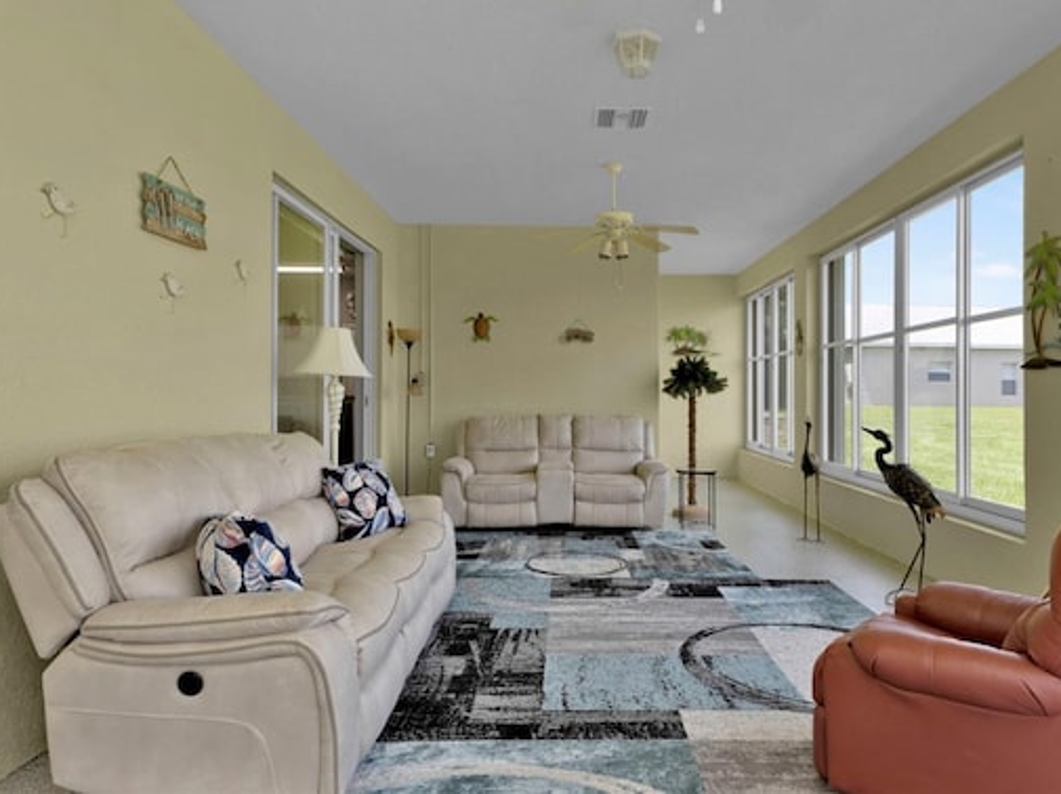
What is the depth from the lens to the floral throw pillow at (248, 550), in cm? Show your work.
Opposite edges: (195, 556), (292, 556)
Real span across the view ≈ 30.6 cm
Span in pixels = 292 - 195 = 97 px
Focal length ≈ 760 px
Distance from the camera = focal length × real span / span in pixels = 760 × 30.6 / 97 = 239.8 cm
